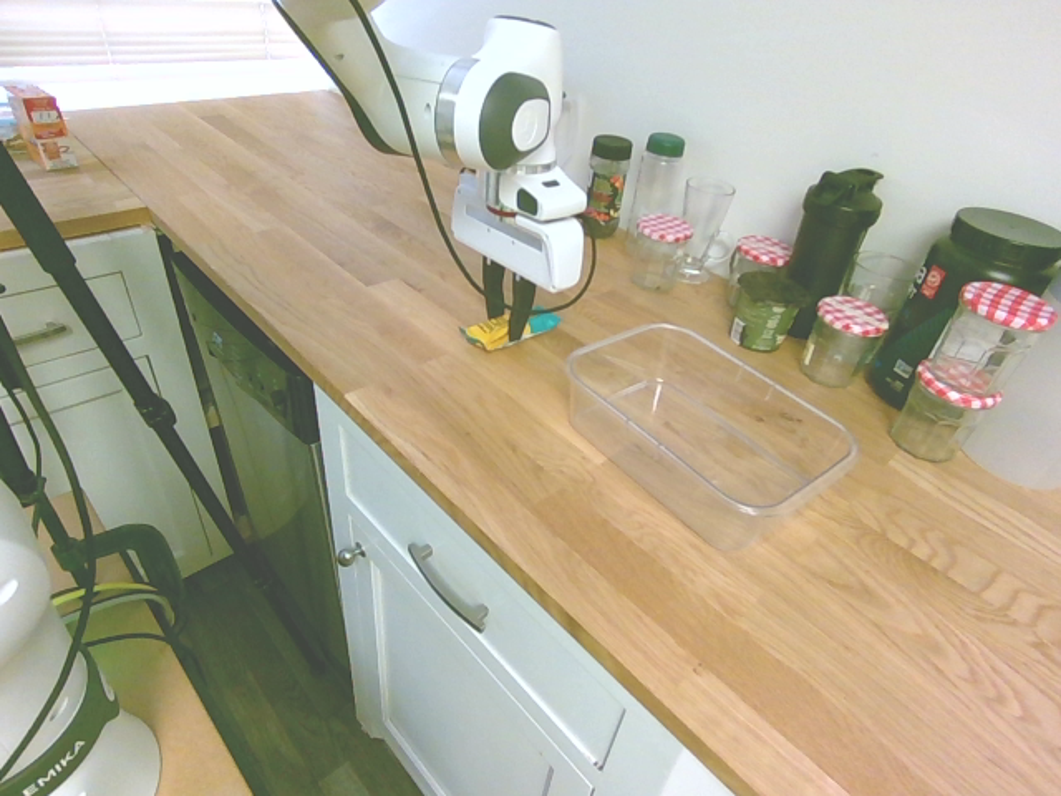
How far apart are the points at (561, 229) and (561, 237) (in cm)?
0.9
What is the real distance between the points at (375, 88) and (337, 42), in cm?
7.2
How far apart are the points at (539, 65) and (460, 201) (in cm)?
20.8
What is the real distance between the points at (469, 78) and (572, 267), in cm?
21.7
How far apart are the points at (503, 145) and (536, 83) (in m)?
0.070
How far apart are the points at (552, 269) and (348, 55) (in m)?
0.275
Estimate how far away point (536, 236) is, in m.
0.706
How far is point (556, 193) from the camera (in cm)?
67.9
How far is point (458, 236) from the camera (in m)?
0.815
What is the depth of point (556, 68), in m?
0.642
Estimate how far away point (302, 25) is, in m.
0.490
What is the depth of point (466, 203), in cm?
78.2
